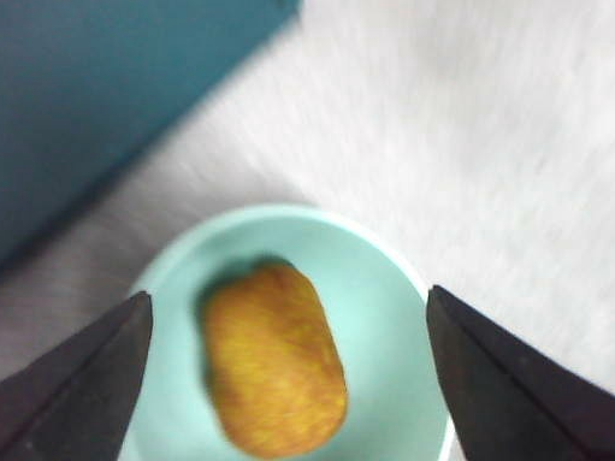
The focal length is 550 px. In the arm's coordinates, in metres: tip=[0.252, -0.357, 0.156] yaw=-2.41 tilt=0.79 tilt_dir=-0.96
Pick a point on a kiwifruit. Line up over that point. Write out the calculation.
Kiwifruit: at (273, 359)
Going straight down, the gripper lands at: (266, 349)
Offset right in the picture ≈ 0.002 m
Offset up in the picture ≈ -0.003 m
Picture right, in the arm's axes = (cos(yaw), sin(yaw)) = (cos(-2.41), sin(-2.41)) = (-0.744, -0.668)
Picture up, in the arm's axes = (-sin(yaw), cos(yaw)) = (0.668, -0.744)
Move = offset right · picture right + offset up · picture up = 0.002 · (-0.744, -0.668) + (-0.003) · (0.668, -0.744) = (-0.003, 0.001) m
Target = tip + move = (0.252, -0.357) + (-0.003, 0.001) = (0.249, -0.356) m
Distance to move = √((-0.003)² + 0.001²) = 0.003 m
Lined up before moving (within 0.02 m)? 0.003 < 0.02, so yes
